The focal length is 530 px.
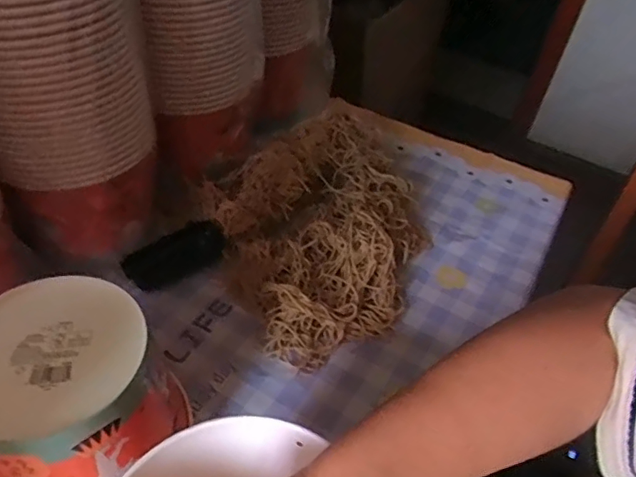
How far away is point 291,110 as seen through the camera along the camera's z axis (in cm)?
79.7

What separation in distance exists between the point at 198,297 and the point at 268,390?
0.144 m

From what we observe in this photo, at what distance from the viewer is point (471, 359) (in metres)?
0.299

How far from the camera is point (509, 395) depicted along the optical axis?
28.1 centimetres

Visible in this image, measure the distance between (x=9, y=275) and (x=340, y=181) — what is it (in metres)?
0.368

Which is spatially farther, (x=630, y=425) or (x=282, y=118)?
(x=282, y=118)

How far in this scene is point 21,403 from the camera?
13.33 inches

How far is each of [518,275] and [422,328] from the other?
0.166m

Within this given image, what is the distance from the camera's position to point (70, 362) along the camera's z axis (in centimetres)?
36.4

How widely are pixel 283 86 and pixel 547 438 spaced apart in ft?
1.954

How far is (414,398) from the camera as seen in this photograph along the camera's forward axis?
28.7 cm

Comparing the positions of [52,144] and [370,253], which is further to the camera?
[370,253]

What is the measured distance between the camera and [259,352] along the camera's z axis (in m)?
0.530

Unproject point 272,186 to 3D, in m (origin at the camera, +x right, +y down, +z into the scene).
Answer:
(-0.053, -0.061, 0.621)

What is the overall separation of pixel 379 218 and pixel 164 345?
27.2 cm

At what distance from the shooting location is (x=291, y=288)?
51.4 cm

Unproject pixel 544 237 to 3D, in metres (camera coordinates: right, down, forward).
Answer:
(0.309, -0.001, 0.725)

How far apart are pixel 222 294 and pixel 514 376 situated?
0.373m

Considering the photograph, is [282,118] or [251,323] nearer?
[251,323]

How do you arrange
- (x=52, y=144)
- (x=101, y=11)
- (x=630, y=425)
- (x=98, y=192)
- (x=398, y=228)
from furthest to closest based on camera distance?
(x=398, y=228) > (x=98, y=192) > (x=52, y=144) > (x=101, y=11) > (x=630, y=425)

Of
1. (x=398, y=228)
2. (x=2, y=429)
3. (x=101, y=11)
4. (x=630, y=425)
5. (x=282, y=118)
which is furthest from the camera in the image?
(x=282, y=118)

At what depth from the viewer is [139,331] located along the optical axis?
1.234 feet

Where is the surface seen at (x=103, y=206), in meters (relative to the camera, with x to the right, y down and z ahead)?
(-0.212, -0.032, 0.525)
